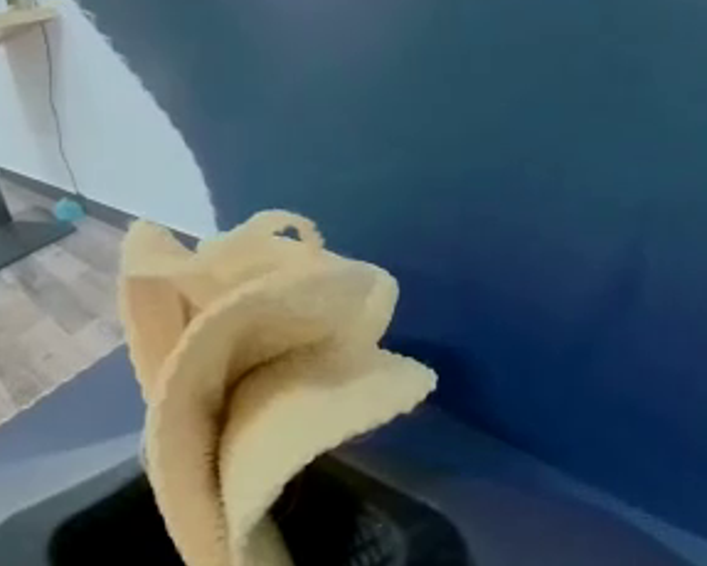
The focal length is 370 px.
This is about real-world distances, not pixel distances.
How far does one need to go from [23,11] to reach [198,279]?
116.1cm

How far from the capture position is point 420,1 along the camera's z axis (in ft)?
0.277

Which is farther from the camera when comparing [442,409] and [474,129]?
[442,409]

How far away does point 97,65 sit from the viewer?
687 mm

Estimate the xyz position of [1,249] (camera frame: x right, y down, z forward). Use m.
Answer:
(-1.064, -0.080, 0.802)

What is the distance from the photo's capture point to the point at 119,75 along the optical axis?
0.678 m

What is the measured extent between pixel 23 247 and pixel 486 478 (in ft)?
4.146

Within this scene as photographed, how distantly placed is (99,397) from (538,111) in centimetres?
18.7

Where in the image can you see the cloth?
[262, 375]

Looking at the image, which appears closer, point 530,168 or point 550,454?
point 530,168

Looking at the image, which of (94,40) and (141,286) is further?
(94,40)

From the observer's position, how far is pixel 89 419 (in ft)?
0.410

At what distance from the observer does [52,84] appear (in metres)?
0.797

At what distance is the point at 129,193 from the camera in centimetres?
89.6

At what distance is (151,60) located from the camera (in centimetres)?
11.8

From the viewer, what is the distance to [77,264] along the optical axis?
834 millimetres

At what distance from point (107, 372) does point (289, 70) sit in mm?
152

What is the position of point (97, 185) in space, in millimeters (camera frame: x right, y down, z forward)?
(-797, -306, 957)
